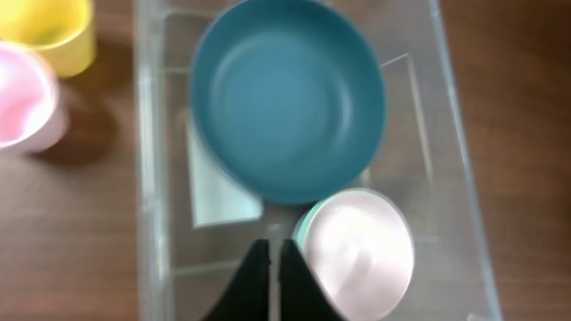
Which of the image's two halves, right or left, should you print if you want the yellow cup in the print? left
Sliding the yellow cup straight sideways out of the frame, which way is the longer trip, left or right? right
